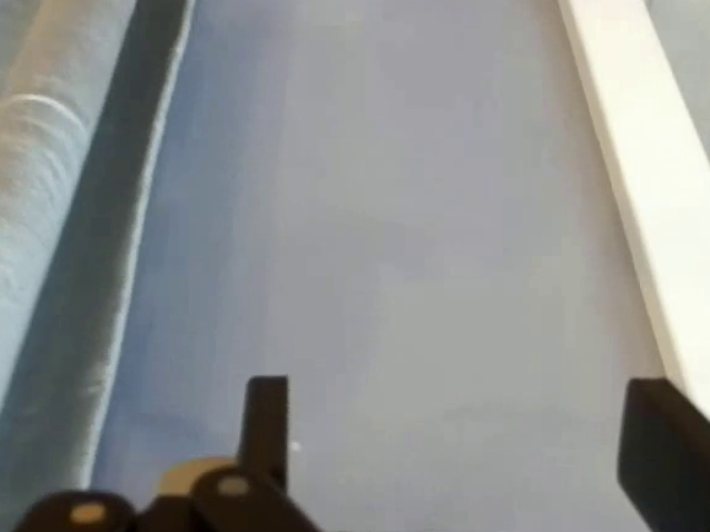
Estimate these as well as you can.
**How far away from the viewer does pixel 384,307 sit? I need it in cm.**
It's roughly 47.3 cm from the lens.

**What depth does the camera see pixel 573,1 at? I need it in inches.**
Somewhere near 26.1 in.

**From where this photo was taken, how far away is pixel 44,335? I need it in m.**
It's 0.400 m away.

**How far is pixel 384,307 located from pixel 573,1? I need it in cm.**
It comes to 31.4 cm.

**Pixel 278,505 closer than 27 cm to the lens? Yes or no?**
Yes

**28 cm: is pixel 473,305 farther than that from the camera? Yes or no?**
Yes

